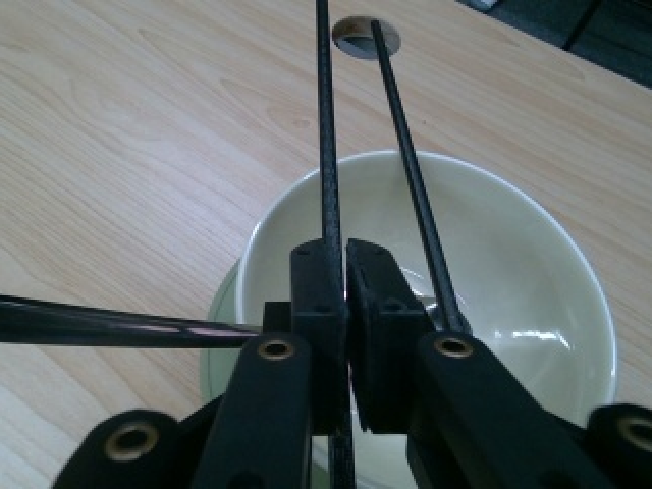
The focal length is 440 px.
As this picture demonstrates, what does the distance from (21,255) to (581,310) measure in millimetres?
241

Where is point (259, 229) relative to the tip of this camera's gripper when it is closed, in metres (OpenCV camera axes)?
(-0.024, -0.012, 0.035)

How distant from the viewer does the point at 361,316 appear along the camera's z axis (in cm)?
8.1

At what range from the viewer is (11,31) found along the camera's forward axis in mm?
281

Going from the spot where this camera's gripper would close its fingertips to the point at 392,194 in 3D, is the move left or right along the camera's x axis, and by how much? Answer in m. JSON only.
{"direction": "right", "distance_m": 0.025}

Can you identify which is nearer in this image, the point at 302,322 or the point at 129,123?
the point at 302,322

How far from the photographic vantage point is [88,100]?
0.259 meters

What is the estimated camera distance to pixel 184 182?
238 millimetres

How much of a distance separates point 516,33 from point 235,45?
8.20 inches

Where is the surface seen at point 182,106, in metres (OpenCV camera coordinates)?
(-0.088, -0.084, 0.265)

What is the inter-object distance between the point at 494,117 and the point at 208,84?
18.4cm

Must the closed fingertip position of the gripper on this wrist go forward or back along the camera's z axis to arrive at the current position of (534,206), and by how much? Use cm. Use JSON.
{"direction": "forward", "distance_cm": 5.4}

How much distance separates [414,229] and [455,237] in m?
0.017

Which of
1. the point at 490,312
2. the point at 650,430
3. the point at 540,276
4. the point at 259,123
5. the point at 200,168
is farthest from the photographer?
the point at 259,123

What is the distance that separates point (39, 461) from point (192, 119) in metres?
0.189

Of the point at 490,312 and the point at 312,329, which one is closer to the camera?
the point at 312,329

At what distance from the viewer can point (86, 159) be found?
23.8 centimetres

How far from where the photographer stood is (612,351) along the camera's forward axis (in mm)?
141

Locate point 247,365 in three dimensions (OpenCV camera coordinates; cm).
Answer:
(-1.2, 1.8, 6.5)

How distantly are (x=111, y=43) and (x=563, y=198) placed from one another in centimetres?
30.1

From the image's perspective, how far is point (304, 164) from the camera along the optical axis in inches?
10.00

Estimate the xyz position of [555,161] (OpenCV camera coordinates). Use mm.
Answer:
(139, -50, 277)

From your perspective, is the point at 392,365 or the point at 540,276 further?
the point at 540,276

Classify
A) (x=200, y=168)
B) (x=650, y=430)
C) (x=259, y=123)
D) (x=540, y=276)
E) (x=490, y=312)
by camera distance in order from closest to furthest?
(x=650, y=430) → (x=540, y=276) → (x=490, y=312) → (x=200, y=168) → (x=259, y=123)

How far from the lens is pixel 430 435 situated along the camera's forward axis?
68mm

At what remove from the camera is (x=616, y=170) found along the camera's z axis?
11.02 inches

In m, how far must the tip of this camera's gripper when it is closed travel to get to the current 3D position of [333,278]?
0.024
